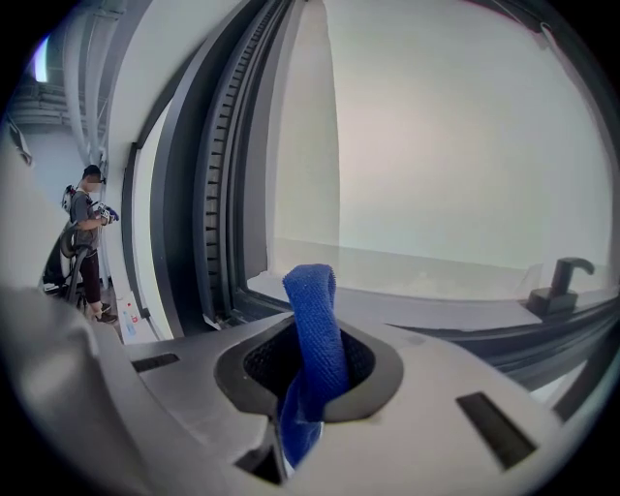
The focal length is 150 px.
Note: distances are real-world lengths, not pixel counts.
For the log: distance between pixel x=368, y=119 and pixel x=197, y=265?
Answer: 241 mm.
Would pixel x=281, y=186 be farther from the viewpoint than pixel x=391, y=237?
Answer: Yes.
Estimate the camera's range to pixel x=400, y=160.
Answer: 123 mm.
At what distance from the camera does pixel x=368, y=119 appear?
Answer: 127 mm.
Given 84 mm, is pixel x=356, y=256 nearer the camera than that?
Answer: No.
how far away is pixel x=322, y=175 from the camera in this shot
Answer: 155 mm.
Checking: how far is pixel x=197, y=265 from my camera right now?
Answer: 127 mm.
